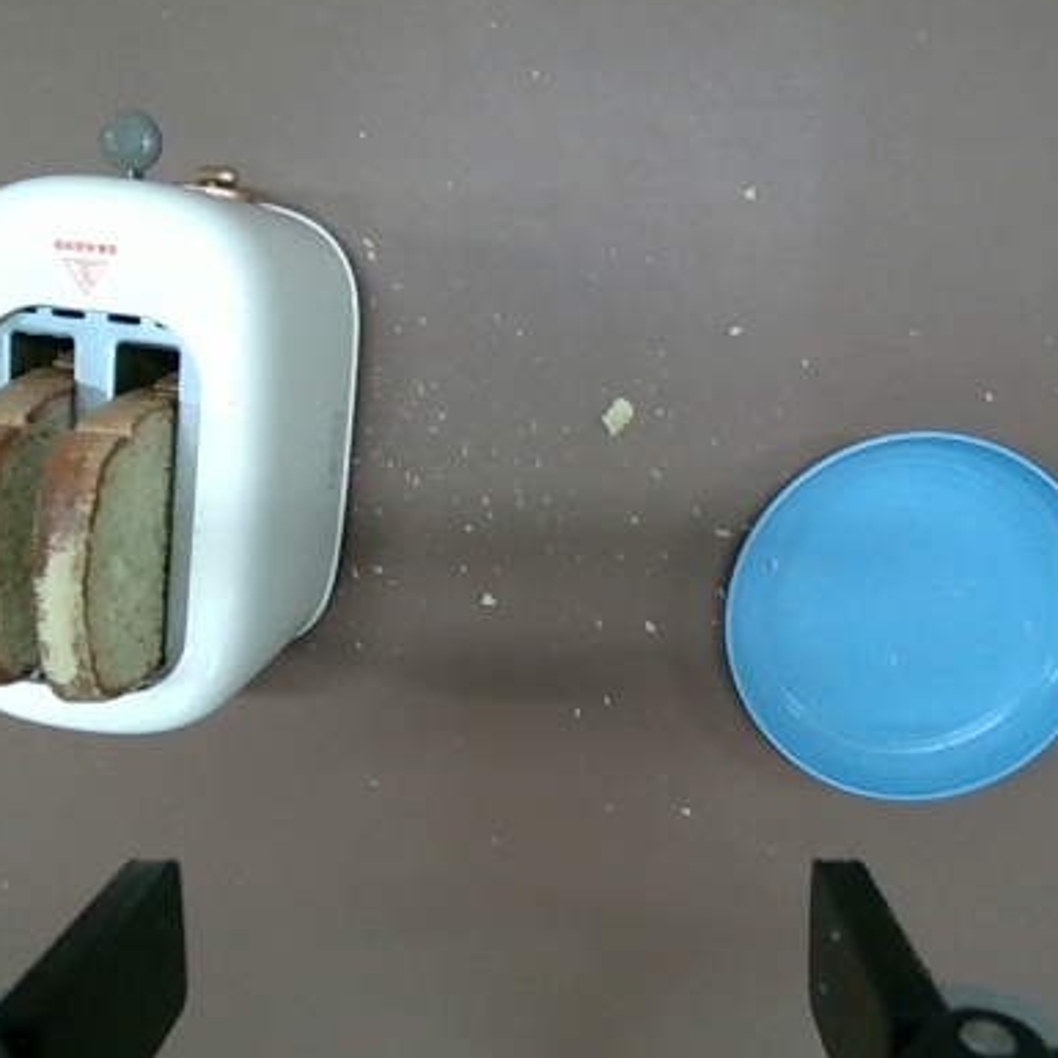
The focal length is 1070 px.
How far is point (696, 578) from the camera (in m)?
0.575
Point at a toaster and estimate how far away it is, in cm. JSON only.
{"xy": [270, 468], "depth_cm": 43.0}
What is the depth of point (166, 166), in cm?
54.9
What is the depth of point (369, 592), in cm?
58.2
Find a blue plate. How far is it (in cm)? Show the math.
Location: (919, 614)
Edge pixels: (916, 432), (916, 801)
Span in the image = 801 − 432 = 369 px
Physical span ≈ 19.9 cm
Distance from the camera = focal length × physical span / span in the image = 1070 × 19.9 / 369 = 57.7 cm
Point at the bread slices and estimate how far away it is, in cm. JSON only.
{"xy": [64, 539], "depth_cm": 34.5}
